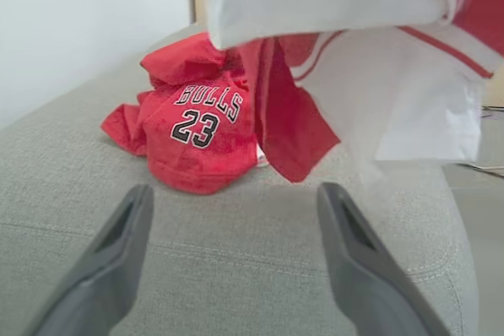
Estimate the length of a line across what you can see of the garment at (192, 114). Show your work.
Real size ≈ 12.7 cm
Opposite edges: (150, 77), (252, 166)
Size in pixels = √((252 − 150)² + (166 − 77)²) = 135 px
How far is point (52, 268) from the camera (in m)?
0.343
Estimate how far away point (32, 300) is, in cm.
34.9
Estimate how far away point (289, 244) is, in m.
0.321
